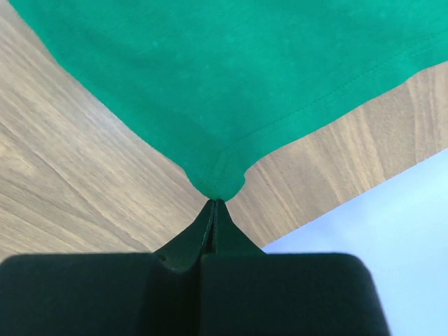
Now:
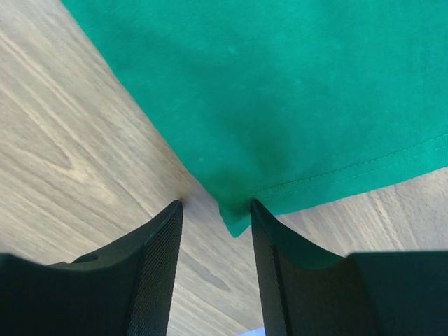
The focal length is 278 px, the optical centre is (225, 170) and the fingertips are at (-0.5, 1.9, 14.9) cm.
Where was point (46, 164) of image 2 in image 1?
out of view
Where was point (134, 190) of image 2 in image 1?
[52, 161]
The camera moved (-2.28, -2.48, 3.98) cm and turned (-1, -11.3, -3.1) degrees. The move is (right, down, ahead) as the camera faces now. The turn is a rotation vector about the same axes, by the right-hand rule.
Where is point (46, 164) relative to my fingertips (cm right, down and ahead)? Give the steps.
In image 1: out of view, so can't triangulate
Depth by eye: about 14.1 cm
Right of the camera = (x - centre x) * depth / focal length = (46 - 225) * 14.1 / 278 = -9.1 cm
Down from the camera = (y - centre y) * depth / focal length = (164 - 170) * 14.1 / 278 = -0.3 cm
Offset = (right, down, depth) - fingertips = (-9.1, -0.3, 14.1) - (-0.5, 1.9, 14.9) = (-8.6, -2.2, -0.8) cm
If I closed now, would that point be between the fingertips? no
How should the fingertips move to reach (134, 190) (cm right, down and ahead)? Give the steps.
In image 1: (52, 161)
Lens distortion: small
With the camera's turn undone = (52, 161) rotated by (1, 11.3, 3.1) degrees = (121, 150)
Disparity in y = 150 - 190 = -40 px
Pixels from centre = 150 - 170 = -20 px
Depth = (focal length * move down - pixels from centre * move ahead) / disparity = (278 * (-2.48) - (-20) * 3.98) / (-40) = (-689.44 - (-79.6)) / (-40) = -609.84 / (-40) = 15.2 cm
Right of the camera = (x - centre x) * depth / focal length = (134 - 225) * 15.2 / 278 = -5.0 cm
Down from the camera = (y - centre y) * depth / focal length = (190 - 170) * 15.2 / 278 = 1.1 cm
Offset = (right, down, depth) - fingertips = (-5.0, 1.1, 15.2) - (-0.5, 1.9, 14.9) = (-4.5, -0.8, 0.3) cm
If I closed now, would that point be between the fingertips? maybe
